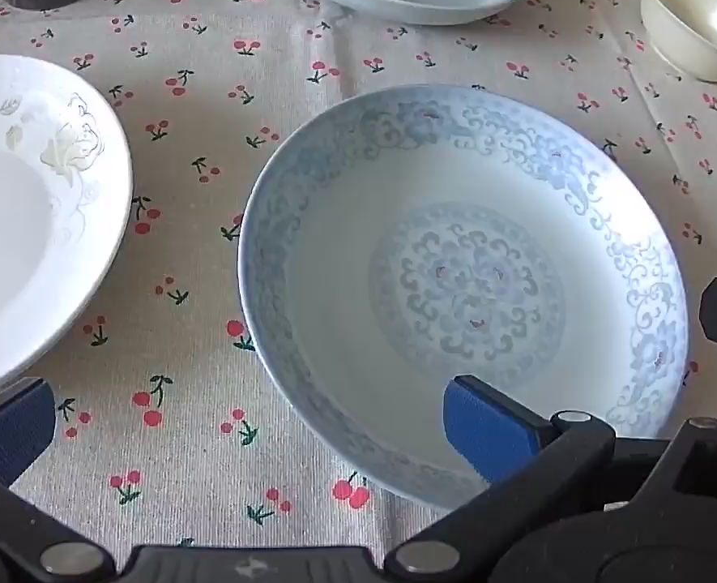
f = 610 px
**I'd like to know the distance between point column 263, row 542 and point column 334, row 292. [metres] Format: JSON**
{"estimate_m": 0.095}

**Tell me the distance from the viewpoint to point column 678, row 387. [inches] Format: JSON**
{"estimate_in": 7.9}

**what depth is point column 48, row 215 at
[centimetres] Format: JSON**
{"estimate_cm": 22.2}

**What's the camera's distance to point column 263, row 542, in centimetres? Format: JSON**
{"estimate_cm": 18.6}

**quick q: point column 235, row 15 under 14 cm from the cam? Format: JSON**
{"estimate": false}

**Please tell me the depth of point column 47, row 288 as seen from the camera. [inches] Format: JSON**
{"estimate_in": 8.1}

